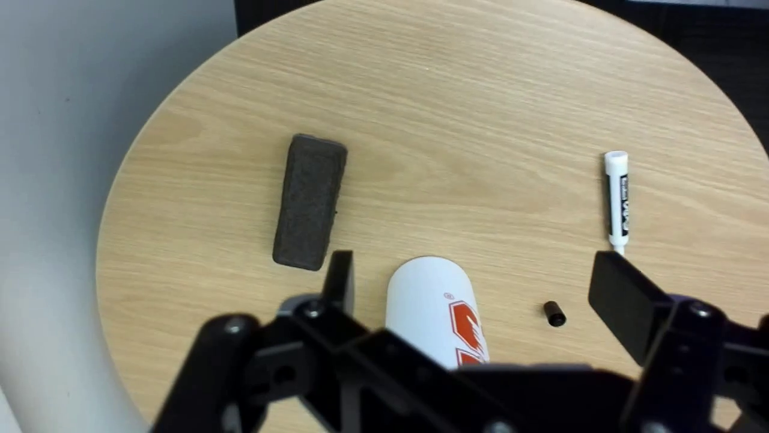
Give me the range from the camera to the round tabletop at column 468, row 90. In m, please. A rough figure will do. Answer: around 0.39 m
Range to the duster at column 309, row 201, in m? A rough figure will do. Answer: around 0.41 m
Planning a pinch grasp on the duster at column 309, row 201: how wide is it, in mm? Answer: around 51 mm
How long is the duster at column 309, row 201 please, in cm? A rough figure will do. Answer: around 13 cm
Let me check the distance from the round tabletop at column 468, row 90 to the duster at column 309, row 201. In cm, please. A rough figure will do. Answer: around 17 cm
